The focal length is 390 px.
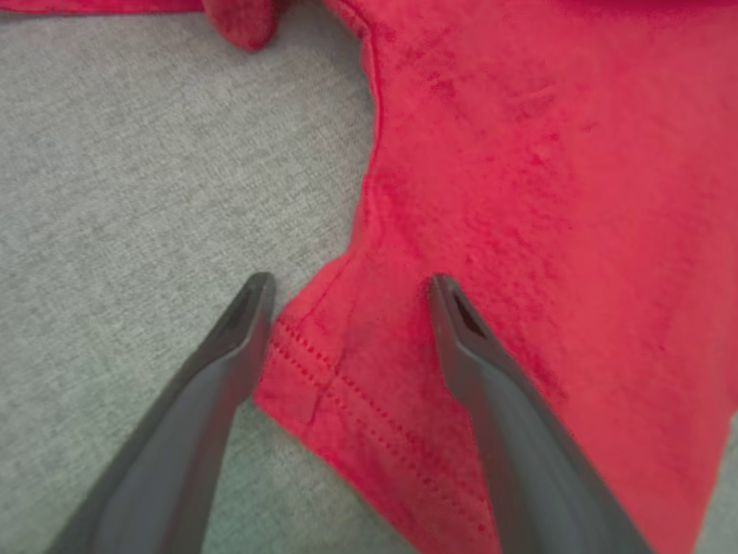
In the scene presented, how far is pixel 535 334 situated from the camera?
0.104m

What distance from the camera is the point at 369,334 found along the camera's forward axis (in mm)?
99

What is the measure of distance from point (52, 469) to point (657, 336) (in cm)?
15.5

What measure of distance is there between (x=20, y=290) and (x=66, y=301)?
0.041ft

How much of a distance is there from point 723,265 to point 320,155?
4.76 inches

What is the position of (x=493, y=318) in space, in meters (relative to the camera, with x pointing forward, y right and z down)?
(0.104, 0.032, 0.011)

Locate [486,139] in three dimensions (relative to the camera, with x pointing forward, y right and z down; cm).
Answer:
(11.2, 3.3, -3.9)

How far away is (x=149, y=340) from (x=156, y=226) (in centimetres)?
3.0

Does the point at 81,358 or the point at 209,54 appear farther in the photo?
the point at 209,54

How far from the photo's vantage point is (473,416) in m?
0.079

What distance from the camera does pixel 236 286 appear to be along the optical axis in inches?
3.79

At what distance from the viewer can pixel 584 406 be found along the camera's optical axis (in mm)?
102

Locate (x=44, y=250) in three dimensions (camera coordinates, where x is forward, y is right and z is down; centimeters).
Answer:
(9.2, -8.4, -0.7)

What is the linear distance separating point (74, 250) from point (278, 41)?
86 mm

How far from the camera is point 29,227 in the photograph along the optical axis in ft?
0.303

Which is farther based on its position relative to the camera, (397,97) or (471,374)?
(397,97)

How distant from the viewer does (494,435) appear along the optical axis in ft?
0.228

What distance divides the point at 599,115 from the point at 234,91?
11.1 cm

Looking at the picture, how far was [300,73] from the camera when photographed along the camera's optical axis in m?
0.114

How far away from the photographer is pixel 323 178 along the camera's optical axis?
0.350ft
